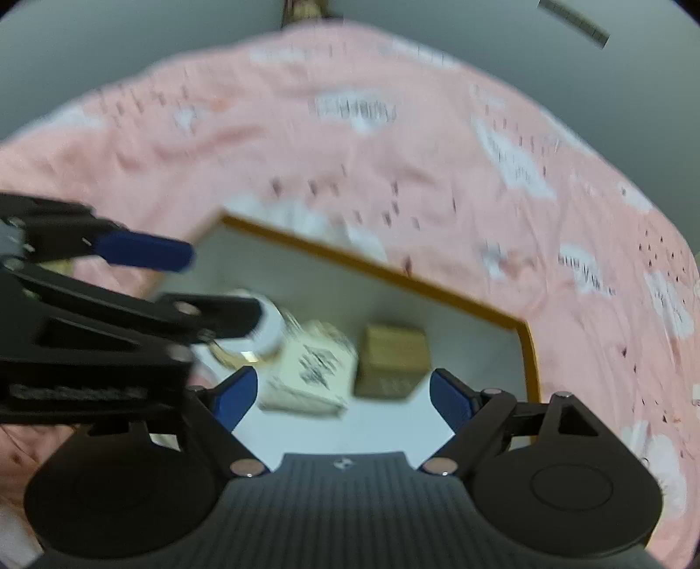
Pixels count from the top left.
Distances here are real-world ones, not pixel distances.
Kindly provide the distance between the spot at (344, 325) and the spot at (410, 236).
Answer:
0.128 m
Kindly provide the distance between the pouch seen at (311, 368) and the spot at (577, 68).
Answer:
2.042 m
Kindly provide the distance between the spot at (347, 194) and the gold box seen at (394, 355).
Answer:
0.226 m
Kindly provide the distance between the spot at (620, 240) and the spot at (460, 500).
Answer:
0.852 m
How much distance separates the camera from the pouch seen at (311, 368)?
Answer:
0.285 m
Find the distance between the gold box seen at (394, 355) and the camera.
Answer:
0.284 m
